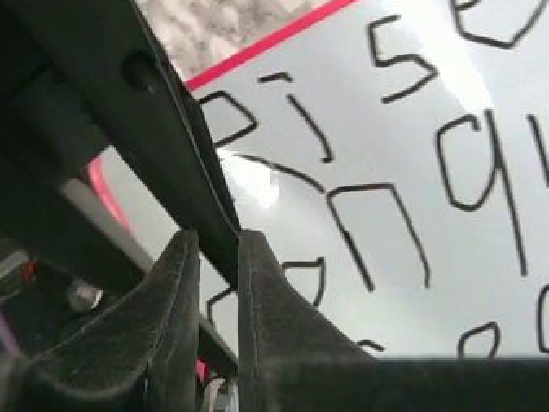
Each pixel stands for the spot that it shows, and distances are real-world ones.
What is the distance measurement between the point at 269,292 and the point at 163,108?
5.2 cm

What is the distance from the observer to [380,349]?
340 millimetres

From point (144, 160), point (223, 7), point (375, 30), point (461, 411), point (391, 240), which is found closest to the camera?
point (461, 411)

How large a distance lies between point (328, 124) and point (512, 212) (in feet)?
0.33

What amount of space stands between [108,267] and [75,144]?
2.9cm

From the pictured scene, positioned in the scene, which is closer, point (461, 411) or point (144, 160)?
point (461, 411)

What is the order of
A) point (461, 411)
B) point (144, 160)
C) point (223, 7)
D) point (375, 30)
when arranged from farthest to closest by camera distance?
point (223, 7)
point (375, 30)
point (144, 160)
point (461, 411)

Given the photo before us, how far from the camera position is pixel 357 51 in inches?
12.19

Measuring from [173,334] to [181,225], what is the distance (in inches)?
2.43

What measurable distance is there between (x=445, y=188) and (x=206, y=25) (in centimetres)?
29.2

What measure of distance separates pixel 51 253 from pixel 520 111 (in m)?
0.25

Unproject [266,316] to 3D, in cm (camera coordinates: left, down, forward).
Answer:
(0.1, 1.6, 9.5)

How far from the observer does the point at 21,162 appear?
129 millimetres

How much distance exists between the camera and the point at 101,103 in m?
0.13

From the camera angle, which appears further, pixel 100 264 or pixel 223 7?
pixel 223 7

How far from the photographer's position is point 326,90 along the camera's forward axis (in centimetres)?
31.5

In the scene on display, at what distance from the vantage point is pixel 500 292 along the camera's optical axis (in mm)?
329

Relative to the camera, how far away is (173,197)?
14.4cm

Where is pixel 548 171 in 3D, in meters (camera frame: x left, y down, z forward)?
(-0.133, -0.017, 0.315)

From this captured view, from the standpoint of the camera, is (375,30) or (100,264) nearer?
(100,264)

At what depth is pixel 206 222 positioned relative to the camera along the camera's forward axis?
0.484 feet

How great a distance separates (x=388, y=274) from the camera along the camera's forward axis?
33.1cm

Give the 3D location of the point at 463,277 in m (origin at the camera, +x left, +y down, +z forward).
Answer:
(-0.095, 0.036, 0.329)
